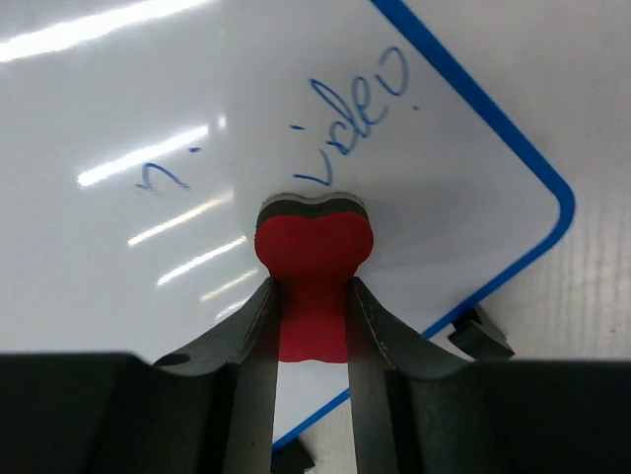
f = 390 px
board pixel ... [147, 247]
viewer distance to the spot at pixel [336, 422] ... 233 mm
eraser pixel ... [314, 258]
